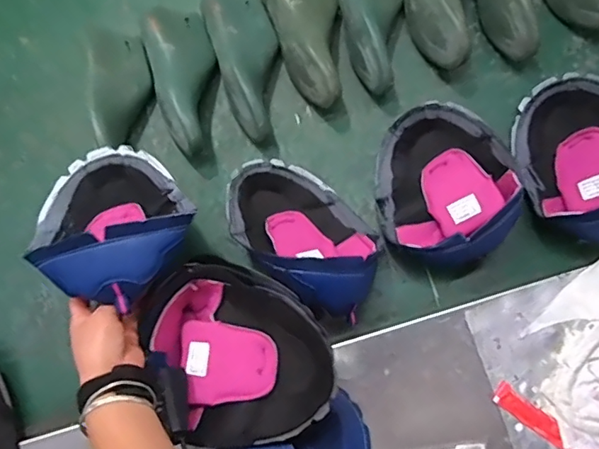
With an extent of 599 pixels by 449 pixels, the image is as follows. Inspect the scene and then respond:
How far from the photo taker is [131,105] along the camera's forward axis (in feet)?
2.217

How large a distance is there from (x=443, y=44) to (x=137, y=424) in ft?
1.853

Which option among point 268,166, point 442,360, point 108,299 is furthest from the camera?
point 268,166

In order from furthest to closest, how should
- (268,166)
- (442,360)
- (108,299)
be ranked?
(268,166) > (442,360) > (108,299)

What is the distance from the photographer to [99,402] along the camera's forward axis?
448 mm

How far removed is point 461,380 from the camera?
1.991ft

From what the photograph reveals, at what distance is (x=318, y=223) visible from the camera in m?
0.682

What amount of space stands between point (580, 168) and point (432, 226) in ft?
0.660

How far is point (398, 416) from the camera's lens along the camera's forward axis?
24.12 inches

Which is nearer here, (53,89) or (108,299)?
(108,299)

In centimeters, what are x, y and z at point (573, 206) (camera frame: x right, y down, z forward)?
(33.6, -2.2, 63.7)

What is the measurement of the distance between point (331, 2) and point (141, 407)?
56.7 cm

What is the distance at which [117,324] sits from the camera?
50.9 cm

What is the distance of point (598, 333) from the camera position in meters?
0.612

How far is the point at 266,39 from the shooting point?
0.706m

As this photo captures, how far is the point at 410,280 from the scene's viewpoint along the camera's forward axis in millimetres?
659

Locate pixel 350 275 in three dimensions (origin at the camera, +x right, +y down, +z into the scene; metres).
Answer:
(0.056, 0.056, 0.571)

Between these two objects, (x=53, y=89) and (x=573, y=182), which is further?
(x=53, y=89)

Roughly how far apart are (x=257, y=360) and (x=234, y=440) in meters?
0.081

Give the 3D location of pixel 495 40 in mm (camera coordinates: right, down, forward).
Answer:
(271, -254, 716)

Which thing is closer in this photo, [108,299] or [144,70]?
[108,299]

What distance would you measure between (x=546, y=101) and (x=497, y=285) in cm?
25.0

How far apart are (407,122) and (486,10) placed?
20.6 centimetres
